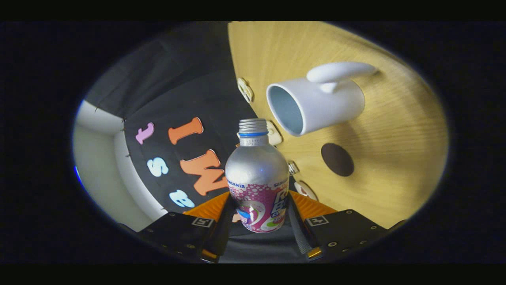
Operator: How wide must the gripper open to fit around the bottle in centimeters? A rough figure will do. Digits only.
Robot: 6
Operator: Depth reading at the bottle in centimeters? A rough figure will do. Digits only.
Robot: 10
